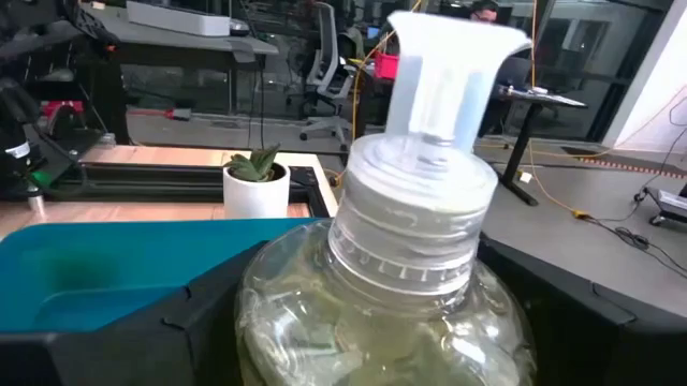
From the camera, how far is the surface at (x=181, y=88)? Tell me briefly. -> The surface at (x=181, y=88) lies at roughly 319.9 cm from the camera.
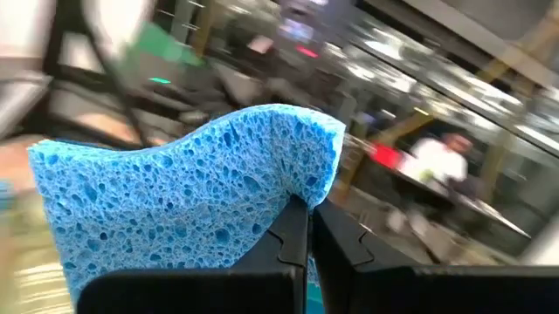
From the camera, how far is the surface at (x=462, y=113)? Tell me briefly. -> The surface at (x=462, y=113) lies at roughly 313.8 cm from the camera.
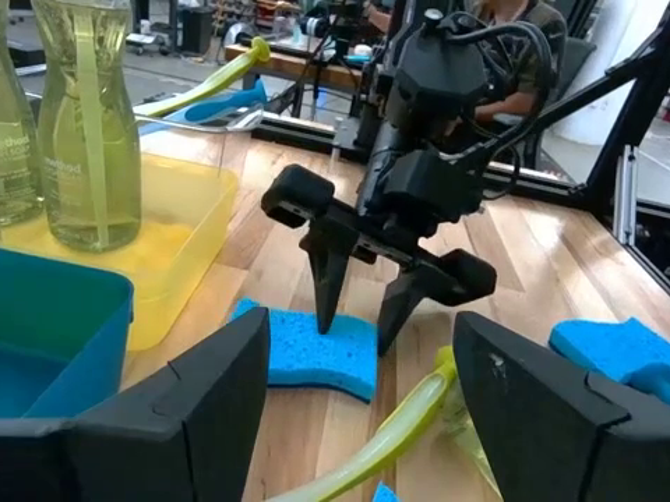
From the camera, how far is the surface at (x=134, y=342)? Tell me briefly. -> The surface at (x=134, y=342) lies at roughly 30.3 cm from the camera.
